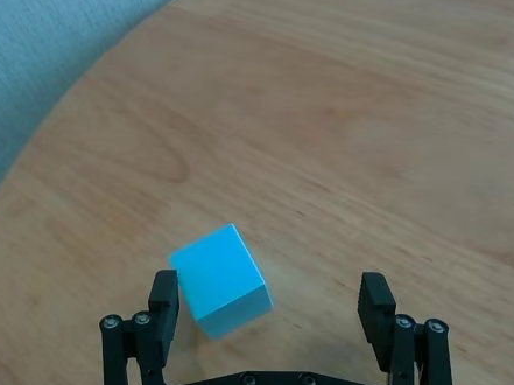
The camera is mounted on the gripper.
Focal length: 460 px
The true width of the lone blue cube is 30 millimetres.
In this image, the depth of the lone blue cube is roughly 175 millimetres.
